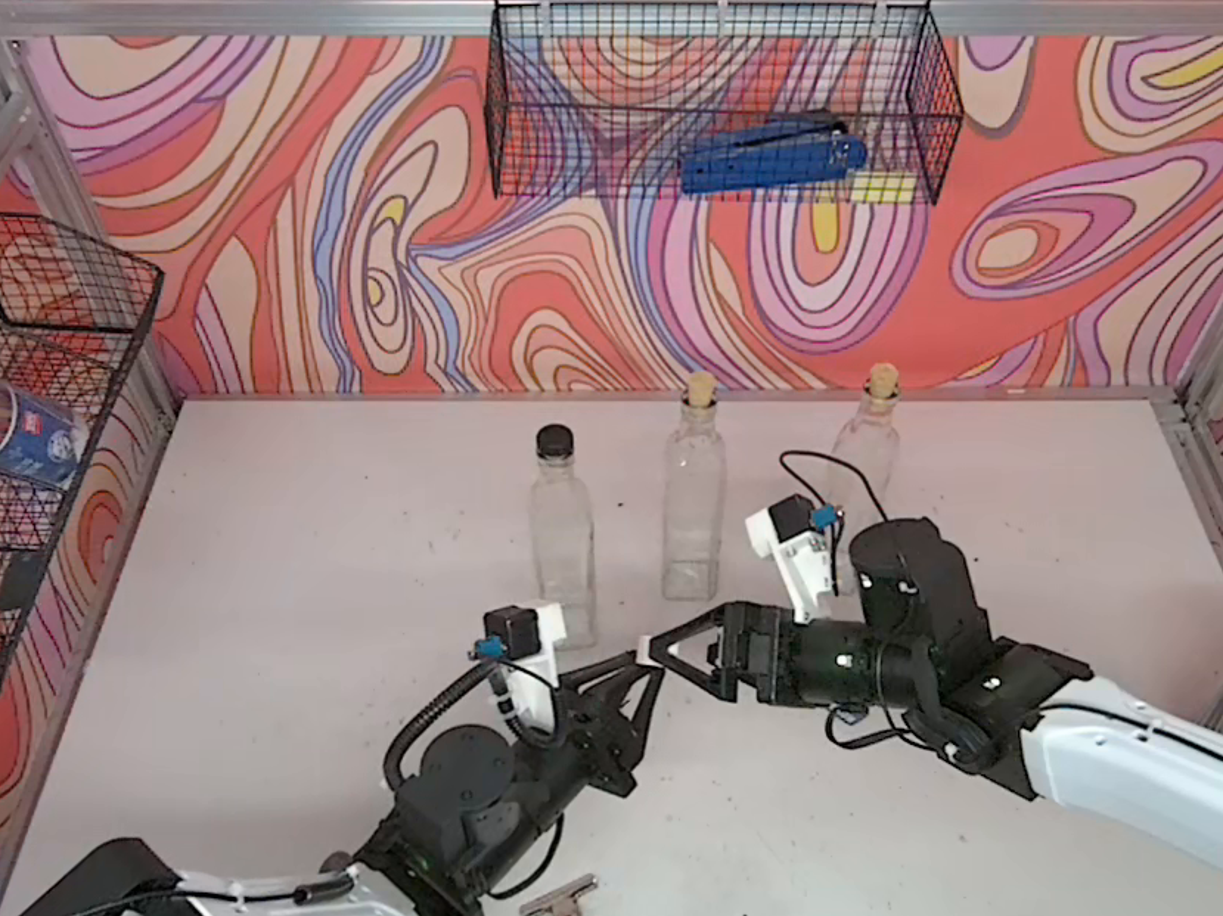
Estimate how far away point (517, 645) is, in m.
0.72
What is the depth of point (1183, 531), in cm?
112.3
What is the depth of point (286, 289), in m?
1.16
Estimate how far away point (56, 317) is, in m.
1.02
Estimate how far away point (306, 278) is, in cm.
114.2
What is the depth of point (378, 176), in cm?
105.5
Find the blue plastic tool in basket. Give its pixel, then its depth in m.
(809, 154), 0.916 m
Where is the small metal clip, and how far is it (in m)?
(562, 903), 0.870 m
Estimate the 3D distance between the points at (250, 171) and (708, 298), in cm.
48.1
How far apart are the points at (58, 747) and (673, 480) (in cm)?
59.2
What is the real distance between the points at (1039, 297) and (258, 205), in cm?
81.3
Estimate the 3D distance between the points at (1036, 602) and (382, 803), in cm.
69.5
